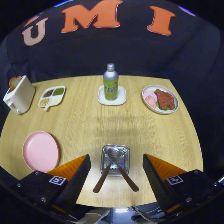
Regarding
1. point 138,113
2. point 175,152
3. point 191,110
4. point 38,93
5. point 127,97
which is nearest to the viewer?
point 175,152

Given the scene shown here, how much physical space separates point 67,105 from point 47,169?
349mm

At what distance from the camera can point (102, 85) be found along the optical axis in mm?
531

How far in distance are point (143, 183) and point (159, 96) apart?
43.7cm

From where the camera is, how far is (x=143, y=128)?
0.385m

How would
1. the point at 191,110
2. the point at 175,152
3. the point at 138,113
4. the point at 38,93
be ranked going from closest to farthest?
the point at 175,152, the point at 138,113, the point at 38,93, the point at 191,110

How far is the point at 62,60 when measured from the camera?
58.2 cm

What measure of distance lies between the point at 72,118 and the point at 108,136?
181mm

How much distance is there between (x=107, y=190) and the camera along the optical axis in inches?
9.39

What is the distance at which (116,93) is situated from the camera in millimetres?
444

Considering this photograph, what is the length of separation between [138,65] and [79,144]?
634 millimetres

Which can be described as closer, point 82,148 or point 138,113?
point 82,148

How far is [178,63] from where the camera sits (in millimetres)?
526

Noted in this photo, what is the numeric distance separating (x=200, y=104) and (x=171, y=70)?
1.464 ft

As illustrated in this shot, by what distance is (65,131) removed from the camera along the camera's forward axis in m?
0.380

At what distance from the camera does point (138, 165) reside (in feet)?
0.968

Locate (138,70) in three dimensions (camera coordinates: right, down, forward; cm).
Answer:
(17.7, -33.8, 64.3)

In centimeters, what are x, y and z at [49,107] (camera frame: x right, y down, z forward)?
(-32.3, -3.2, 46.1)

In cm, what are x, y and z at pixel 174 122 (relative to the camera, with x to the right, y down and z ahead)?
(28.4, 5.3, 39.7)

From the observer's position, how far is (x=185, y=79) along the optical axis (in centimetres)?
62.0

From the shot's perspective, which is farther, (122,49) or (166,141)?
(122,49)

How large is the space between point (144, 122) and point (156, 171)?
1.082 ft

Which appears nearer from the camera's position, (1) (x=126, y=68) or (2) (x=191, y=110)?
(1) (x=126, y=68)
